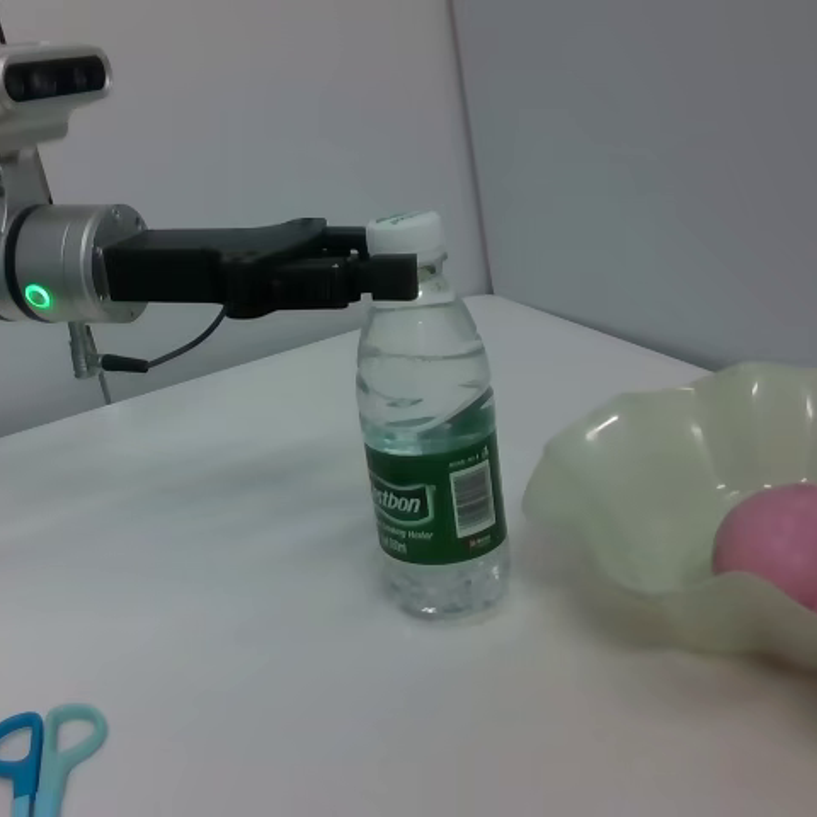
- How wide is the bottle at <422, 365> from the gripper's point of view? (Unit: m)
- Somewhere near 0.058m.
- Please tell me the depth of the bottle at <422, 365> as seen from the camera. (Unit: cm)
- It's about 43.8cm away.
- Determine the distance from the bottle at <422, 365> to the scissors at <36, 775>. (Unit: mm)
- roughly 233mm
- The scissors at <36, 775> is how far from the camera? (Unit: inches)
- It's about 16.8in away.
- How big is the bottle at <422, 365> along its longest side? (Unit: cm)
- Around 18.4cm, longest side.
